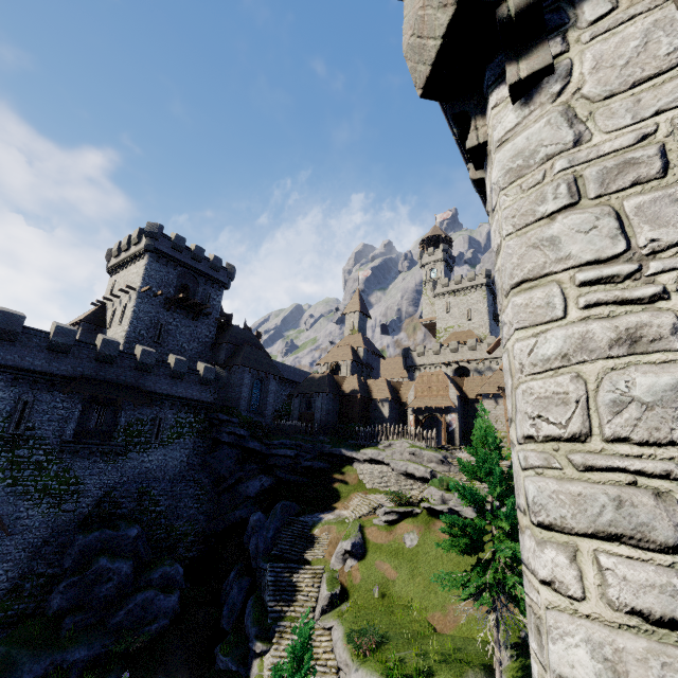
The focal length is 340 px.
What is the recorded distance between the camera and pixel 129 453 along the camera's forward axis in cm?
2772

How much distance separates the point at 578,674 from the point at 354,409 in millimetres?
43982

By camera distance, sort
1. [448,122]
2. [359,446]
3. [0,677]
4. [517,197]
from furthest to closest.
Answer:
[359,446] > [0,677] > [448,122] > [517,197]

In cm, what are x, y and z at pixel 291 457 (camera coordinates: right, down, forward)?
(-490, 1228, 3525)

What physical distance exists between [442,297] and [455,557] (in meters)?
53.0

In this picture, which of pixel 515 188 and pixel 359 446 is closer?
pixel 515 188

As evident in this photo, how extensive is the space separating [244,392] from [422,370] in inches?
1347

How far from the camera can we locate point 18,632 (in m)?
19.2

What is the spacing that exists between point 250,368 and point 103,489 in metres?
16.9

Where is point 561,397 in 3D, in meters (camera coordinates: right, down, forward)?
(1.33, 0.35, 2.02)

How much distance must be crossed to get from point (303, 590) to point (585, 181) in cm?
2752

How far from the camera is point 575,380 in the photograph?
1.98 meters

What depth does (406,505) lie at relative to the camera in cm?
2747

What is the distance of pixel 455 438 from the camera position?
1549 inches

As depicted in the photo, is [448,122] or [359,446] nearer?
[448,122]

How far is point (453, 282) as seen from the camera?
67000 mm

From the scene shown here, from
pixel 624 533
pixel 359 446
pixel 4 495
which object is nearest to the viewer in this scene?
pixel 624 533

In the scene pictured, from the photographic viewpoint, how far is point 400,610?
18.9 meters

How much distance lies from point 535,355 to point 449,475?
33.5m

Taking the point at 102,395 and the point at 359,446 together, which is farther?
the point at 359,446

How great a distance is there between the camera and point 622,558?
5.35 feet

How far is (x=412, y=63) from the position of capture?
359 cm

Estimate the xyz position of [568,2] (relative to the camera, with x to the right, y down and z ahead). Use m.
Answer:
(1.84, -2.70, 2.72)
